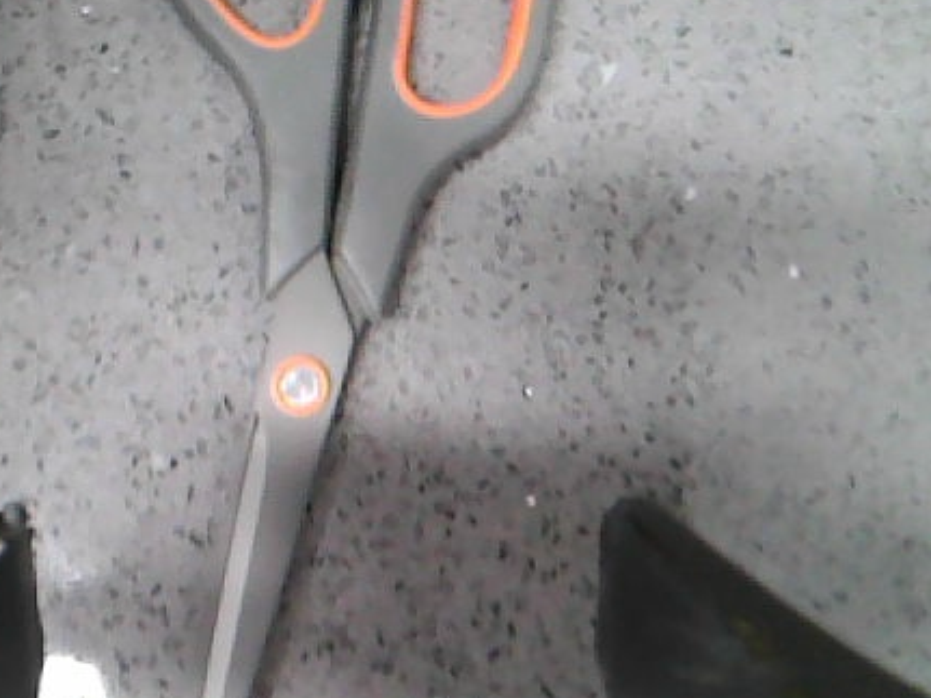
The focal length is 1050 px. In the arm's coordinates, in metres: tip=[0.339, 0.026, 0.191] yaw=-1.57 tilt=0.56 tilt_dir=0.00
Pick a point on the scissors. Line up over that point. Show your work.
Scissors: at (340, 230)
Spot straight below the gripper: (326, 549)
Offset right in the image: about 0.005 m
Offset up in the image: about 0.058 m
Image right, in the arm's axes = (cos(yaw), sin(yaw)) = (cos(-1.57), sin(-1.57)) = (0.001, -1.000)
Image up, in the arm's axes = (-sin(yaw), cos(yaw)) = (1.000, 0.001)
Move = offset right * image right + offset up * image up = 0.005 * (0.001, -1.000) + 0.058 * (1.000, 0.001) = (0.058, -0.005) m
Goal = tip + move = (0.339, 0.026) + (0.058, -0.005) = (0.397, 0.021) m
Distance to move = sqrt(0.058^2 + (-0.005)^2) = 0.058 m
Already lined up (within 0.02 m)? 0.058 >= 0.02, so no
